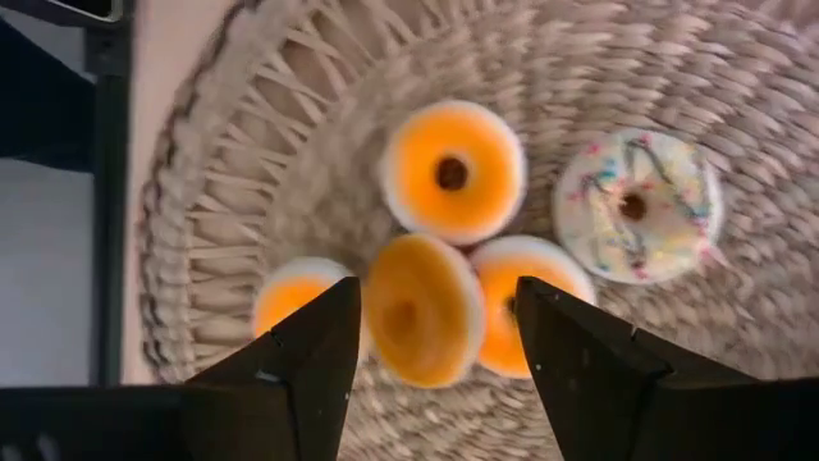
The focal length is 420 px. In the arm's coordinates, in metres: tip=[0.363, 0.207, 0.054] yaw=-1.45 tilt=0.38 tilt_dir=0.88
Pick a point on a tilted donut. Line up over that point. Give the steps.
Tilted donut: pixel (422, 307)
Where the gripper would land: (458, 283)
Offset right in the picture ≈ -0.010 m
Offset up in the picture ≈ -0.008 m
Picture right, in the arm's axes = (cos(yaw), sin(yaw)) = (cos(-1.45), sin(-1.45)) = (0.121, -0.993)
Picture up, in the arm's axes = (-sin(yaw), cos(yaw)) = (0.993, 0.121)
Move = offset right × picture right + offset up × picture up = -0.010 × (0.121, -0.993) + (-0.008) × (0.993, 0.121) = (-0.009, 0.009) m
Goal = tip + move = (0.363, 0.207) + (-0.009, 0.009) = (0.354, 0.216) m
Distance to move = √((-0.009)² + 0.009²) = 0.013 m
Already lined up (within 0.02 m)? 0.013 < 0.02, so yes
